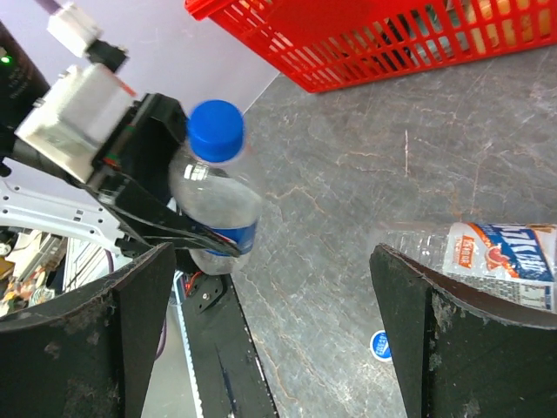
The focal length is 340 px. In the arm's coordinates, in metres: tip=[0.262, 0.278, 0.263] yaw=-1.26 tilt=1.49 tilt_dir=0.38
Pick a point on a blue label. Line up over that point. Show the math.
Blue label: at (517, 243)
Spot straight below the gripper: (442, 342)
Gap right in the image ~ 0.087 m
Gap up in the image ~ 0.046 m
Image right, in the arm's axes = (cos(yaw), sin(yaw)) = (cos(-1.26), sin(-1.26)) = (0.306, -0.952)
Image up, in the arm's axes = (-sin(yaw), cos(yaw)) = (0.952, 0.306)
Move = gap right * image right + gap up * image up = 0.087 * (0.306, -0.952) + 0.046 * (0.952, 0.306) = (0.070, -0.069) m
Target = tip + move = (0.262, 0.278) + (0.070, -0.069) = (0.332, 0.209) m
Distance to move = sqrt(0.070**2 + (-0.069)**2) = 0.098 m
Lined up before moving (within 0.02 m)? 0.098 >= 0.02, so no
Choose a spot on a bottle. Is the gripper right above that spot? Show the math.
Bottle: at (215, 173)
Spot straight below the gripper: (442, 342)
Gap right in the image ~ -0.042 m
Gap up in the image ~ 0.065 m
Image right, in the arm's axes = (cos(yaw), sin(yaw)) = (cos(-1.26), sin(-1.26)) = (0.306, -0.952)
Image up, in the arm's axes = (-sin(yaw), cos(yaw)) = (0.952, 0.306)
Move = gap right * image right + gap up * image up = -0.042 * (0.306, -0.952) + 0.065 * (0.952, 0.306) = (0.049, 0.060) m
Target = tip + move = (0.262, 0.278) + (0.049, 0.060) = (0.311, 0.338) m
Distance to move = sqrt(0.049**2 + 0.060**2) = 0.077 m
Lined up (within 0.02 m)? 0.077 >= 0.02, so no
